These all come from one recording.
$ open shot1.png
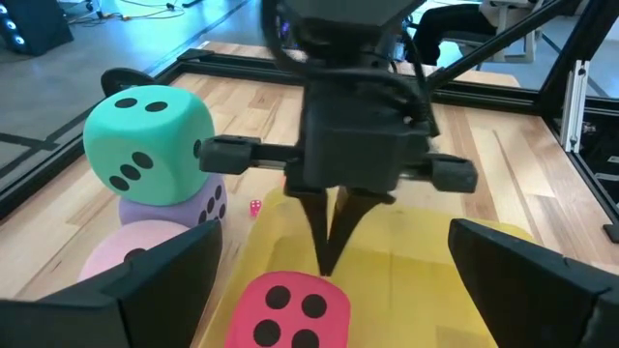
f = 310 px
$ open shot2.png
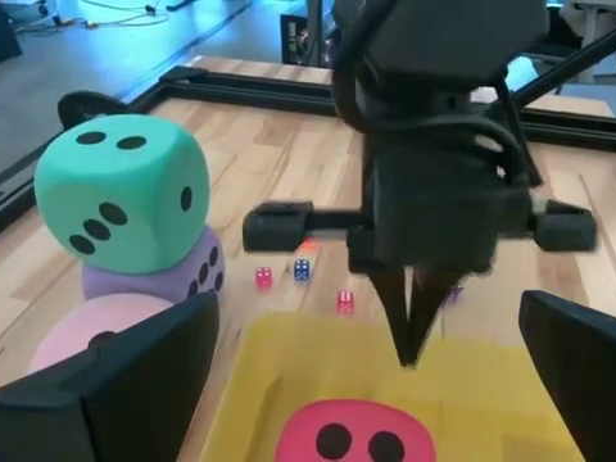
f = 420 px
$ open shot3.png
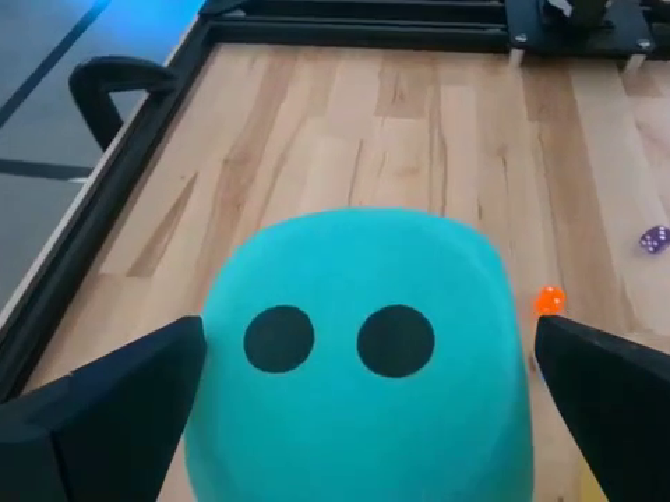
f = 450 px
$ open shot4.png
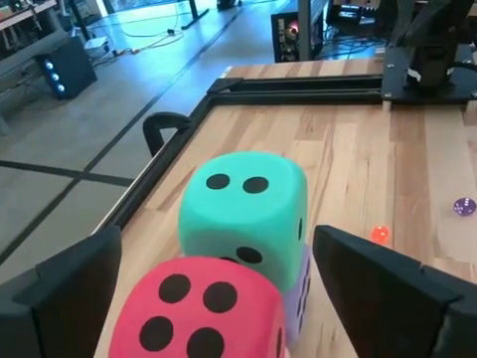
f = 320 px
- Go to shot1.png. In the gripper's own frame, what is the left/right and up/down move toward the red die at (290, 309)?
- 25 mm to the left and 105 mm down, roughly.
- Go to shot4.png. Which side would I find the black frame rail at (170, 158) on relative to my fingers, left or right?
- It's left for the black frame rail at (170, 158).
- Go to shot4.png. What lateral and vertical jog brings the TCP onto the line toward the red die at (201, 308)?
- Jog 6 mm to the left and 58 mm down.
